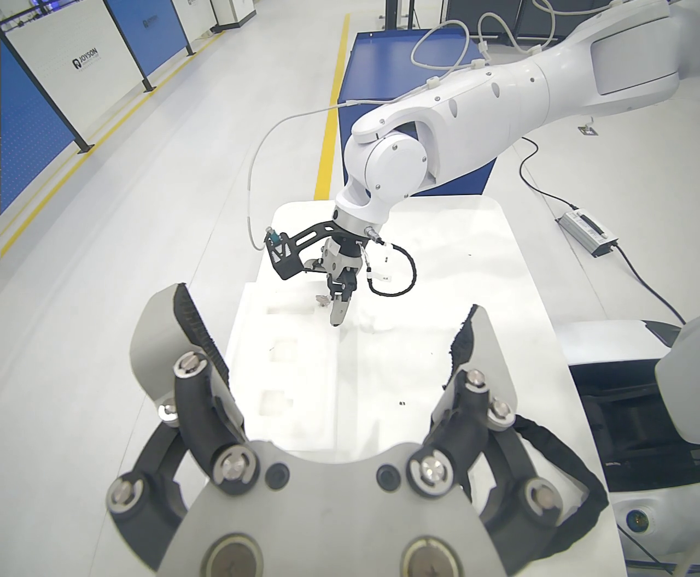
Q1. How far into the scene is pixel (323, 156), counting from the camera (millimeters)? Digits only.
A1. 1953

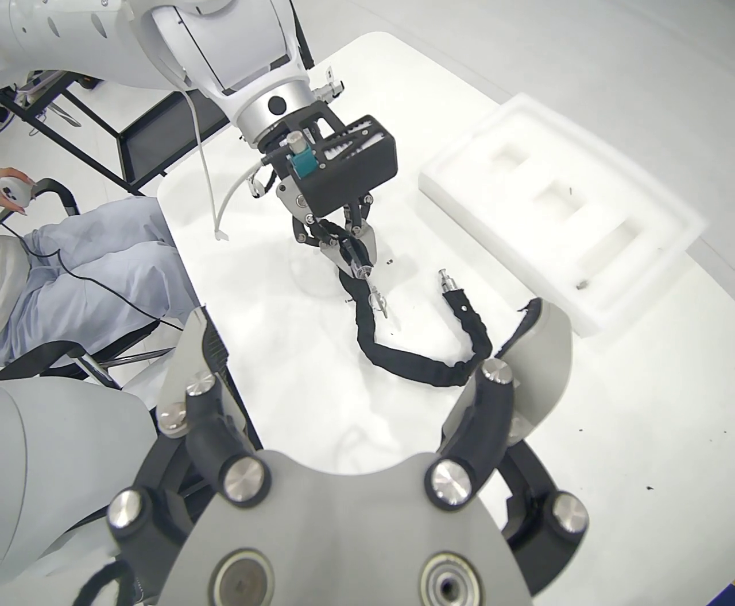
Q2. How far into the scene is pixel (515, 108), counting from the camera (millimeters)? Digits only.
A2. 392

